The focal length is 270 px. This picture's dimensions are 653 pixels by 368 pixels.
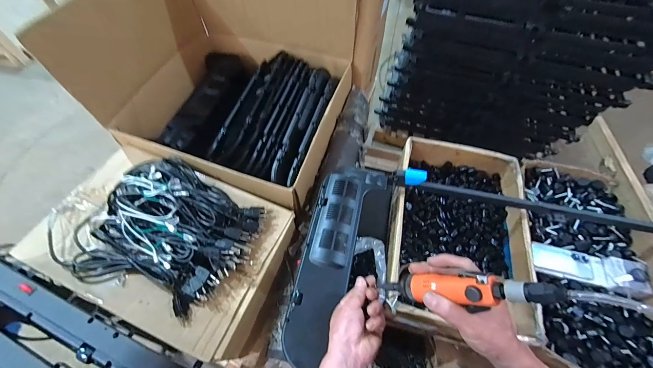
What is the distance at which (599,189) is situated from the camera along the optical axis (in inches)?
34.37

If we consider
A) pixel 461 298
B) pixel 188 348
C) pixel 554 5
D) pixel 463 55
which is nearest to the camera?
pixel 461 298

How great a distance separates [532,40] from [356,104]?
95.0 centimetres

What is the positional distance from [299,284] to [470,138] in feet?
5.050

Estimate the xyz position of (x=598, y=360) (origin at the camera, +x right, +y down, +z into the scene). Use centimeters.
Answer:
(63.8, 41.3, 64.4)

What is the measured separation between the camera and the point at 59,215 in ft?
2.132

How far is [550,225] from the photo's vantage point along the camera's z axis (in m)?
0.847

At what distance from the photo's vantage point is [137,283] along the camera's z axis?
1.951 feet

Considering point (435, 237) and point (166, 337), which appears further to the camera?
point (435, 237)

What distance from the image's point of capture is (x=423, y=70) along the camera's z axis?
5.899 feet

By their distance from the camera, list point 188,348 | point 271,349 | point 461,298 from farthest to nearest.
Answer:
point 271,349
point 188,348
point 461,298

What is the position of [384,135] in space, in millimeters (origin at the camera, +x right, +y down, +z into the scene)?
(421, -350, 1982)

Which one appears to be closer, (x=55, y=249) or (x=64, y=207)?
(x=55, y=249)

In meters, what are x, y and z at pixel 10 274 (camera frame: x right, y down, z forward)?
(-0.531, 0.151, 0.462)

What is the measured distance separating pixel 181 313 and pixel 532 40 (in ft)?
5.508

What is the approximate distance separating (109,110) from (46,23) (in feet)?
0.742

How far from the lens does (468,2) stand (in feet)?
3.945

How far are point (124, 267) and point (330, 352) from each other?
499mm

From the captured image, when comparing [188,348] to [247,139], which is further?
[247,139]

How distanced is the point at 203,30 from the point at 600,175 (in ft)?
4.727

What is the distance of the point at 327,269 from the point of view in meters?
0.616

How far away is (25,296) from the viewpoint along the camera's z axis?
1.436 ft

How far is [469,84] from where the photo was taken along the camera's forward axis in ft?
5.317
